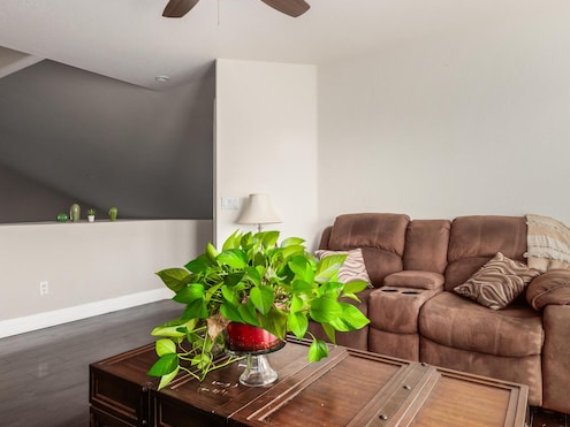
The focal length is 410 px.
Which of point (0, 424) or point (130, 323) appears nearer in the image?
point (0, 424)

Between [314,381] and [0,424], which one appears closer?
[314,381]

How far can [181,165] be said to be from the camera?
5659mm

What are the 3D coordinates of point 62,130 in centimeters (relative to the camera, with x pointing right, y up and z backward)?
(-333, 124, -612)

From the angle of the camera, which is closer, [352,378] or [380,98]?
[352,378]

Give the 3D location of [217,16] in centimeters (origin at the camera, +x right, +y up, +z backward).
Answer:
(-49, 142, -293)

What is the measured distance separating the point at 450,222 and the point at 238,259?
2.45 m

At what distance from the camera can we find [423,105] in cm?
348

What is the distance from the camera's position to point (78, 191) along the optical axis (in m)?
7.71

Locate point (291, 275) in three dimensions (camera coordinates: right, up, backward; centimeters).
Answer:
(2, -18, -120)

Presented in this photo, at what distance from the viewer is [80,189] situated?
300 inches

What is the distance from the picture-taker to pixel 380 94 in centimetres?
369

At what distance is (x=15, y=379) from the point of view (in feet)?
8.50

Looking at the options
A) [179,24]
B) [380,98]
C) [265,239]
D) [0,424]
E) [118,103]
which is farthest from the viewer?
[118,103]

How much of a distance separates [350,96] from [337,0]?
1.22 m

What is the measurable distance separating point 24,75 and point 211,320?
5.51 meters

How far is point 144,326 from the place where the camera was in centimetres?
374

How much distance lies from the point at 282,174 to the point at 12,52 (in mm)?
3086

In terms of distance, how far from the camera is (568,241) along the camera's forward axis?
2.71 m

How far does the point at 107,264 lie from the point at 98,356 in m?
1.47

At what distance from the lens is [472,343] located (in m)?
2.24

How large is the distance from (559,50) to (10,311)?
4772 millimetres

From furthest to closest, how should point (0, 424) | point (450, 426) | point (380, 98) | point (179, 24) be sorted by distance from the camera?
point (380, 98), point (179, 24), point (0, 424), point (450, 426)
